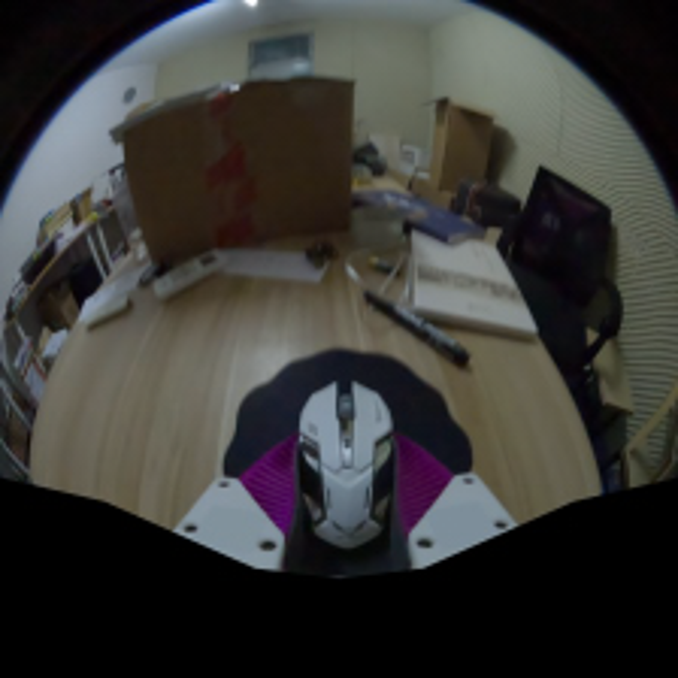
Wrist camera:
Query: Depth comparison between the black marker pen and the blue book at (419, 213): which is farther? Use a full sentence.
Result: Comparing how far the black marker pen and the blue book at (419, 213) are from the camera, the farther is the blue book.
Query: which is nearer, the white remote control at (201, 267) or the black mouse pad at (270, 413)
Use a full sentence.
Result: Out of the white remote control at (201, 267) and the black mouse pad at (270, 413), closest to the camera is the black mouse pad.
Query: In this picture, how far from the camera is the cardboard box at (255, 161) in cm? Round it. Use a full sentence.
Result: The cardboard box at (255, 161) sits 34 cm from the camera.
